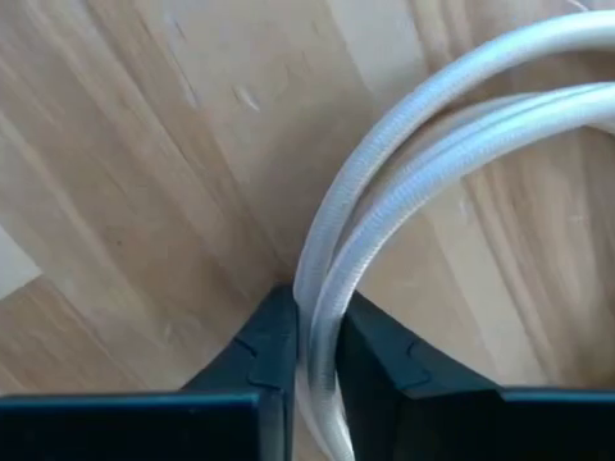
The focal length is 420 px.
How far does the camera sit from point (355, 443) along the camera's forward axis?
3.21 inches

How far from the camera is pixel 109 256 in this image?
0.093m

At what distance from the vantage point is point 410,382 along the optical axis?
6.2cm

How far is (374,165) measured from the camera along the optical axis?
3.51 inches

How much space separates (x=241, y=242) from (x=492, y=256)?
7.1 cm

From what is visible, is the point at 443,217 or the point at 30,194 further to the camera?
the point at 443,217

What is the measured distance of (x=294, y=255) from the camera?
0.343ft

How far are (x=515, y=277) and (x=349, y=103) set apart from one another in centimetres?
7.3

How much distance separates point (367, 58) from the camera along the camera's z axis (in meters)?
0.092

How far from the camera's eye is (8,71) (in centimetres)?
7.6

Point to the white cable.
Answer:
(373,243)

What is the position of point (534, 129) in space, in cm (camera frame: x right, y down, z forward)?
(4.5, -2.0, 8.5)

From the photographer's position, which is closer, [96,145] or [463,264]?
[96,145]

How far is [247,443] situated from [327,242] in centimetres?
5.8

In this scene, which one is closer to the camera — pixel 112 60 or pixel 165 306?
pixel 112 60

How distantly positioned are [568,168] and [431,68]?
0.162ft

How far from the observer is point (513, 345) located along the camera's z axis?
134 millimetres

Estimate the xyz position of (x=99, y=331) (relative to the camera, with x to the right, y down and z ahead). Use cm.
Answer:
(-5.2, 2.5, 9.9)
